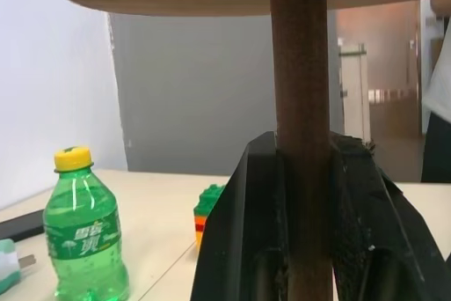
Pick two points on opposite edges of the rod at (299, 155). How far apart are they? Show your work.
Real span ≈ 1.0 cm
Opposite edges: (283, 156), (328, 155)
Apparent span = √((328 − 283)² + (156 − 155)²) = 45 px
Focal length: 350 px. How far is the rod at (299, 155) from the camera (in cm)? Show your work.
Depth = focal length × real span ÷ apparent span = 350 × 1.0 ÷ 45 = 7.8 cm
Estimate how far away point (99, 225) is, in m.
0.30
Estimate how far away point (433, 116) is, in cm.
79.5
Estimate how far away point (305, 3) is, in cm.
7.4
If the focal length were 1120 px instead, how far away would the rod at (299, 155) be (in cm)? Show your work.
Depth = focal length × real span ÷ apparent span = 1120 × 1.0 ÷ 45 = 24.9 cm
